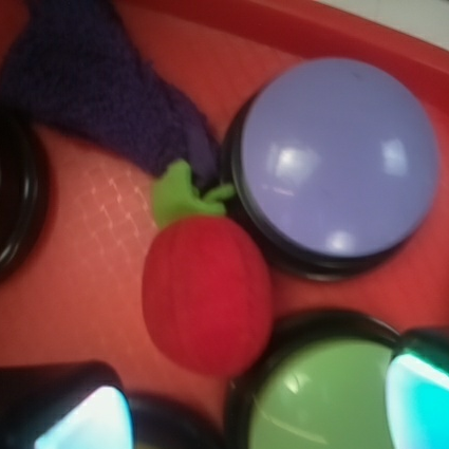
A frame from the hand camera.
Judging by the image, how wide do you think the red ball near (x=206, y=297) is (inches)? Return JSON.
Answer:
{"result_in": 1.7}
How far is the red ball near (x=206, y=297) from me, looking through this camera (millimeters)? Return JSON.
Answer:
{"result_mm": 103}
